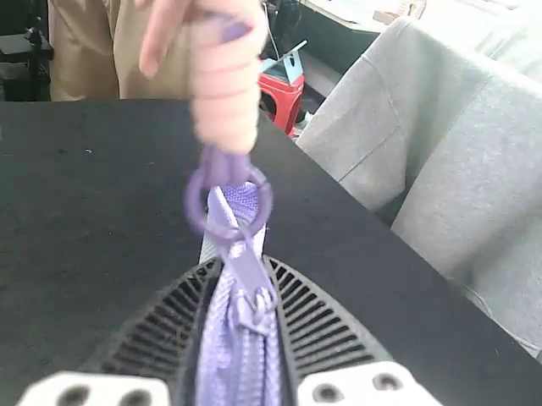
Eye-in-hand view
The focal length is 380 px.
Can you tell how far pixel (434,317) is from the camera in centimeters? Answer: about 44.3 cm
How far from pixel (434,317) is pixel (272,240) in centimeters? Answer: about 20.7 cm
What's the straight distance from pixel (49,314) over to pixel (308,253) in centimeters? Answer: about 27.9 cm
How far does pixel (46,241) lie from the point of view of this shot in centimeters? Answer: about 38.5 cm
